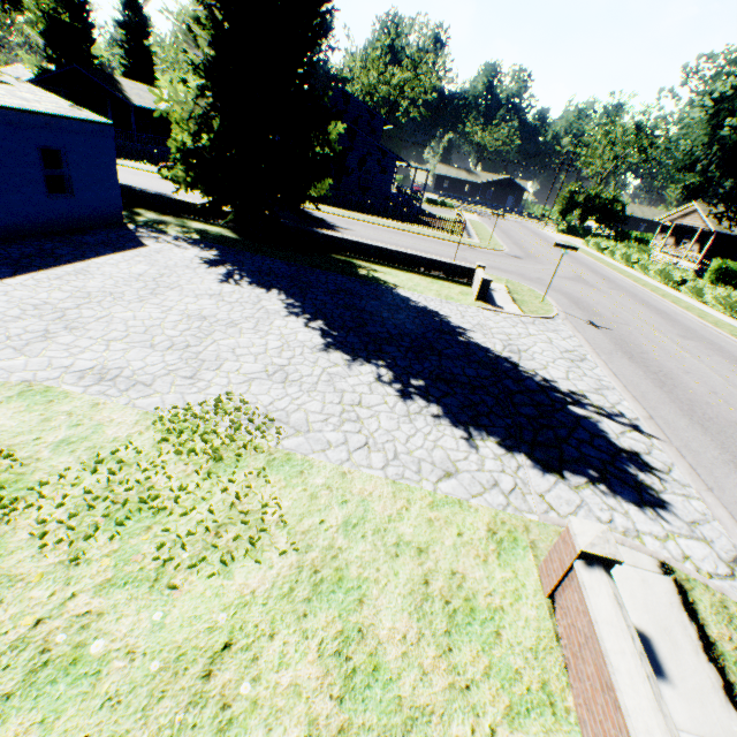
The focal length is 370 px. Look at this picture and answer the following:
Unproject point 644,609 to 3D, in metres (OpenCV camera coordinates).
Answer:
(3.27, 2.86, 4.36)

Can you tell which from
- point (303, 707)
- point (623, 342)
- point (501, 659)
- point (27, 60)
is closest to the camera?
point (303, 707)

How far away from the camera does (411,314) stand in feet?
39.4

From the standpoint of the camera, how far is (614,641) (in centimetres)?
325

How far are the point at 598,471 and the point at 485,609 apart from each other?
3.81 m

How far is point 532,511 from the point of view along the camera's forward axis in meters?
5.52

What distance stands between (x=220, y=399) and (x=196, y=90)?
495 inches

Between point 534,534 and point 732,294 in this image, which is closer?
point 534,534

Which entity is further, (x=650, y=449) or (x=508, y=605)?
(x=650, y=449)

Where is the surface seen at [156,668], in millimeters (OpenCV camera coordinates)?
(-1789, 2526, 3104)

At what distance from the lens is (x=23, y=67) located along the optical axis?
43281 millimetres

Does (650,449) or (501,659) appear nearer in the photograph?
(501,659)

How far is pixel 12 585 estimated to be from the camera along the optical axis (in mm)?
3461

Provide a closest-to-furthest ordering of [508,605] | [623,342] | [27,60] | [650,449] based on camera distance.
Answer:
[508,605], [650,449], [623,342], [27,60]

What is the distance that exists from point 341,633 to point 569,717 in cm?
221

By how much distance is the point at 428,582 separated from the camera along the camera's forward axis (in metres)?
4.26

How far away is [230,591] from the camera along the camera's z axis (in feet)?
12.4

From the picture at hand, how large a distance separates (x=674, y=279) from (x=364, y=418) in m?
31.7

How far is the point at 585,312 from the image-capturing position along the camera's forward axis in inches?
656

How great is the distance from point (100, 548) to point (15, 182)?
507 inches

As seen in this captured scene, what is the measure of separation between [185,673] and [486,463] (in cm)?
485

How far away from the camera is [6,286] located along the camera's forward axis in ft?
27.9

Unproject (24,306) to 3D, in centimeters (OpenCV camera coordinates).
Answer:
(-733, -131, 786)
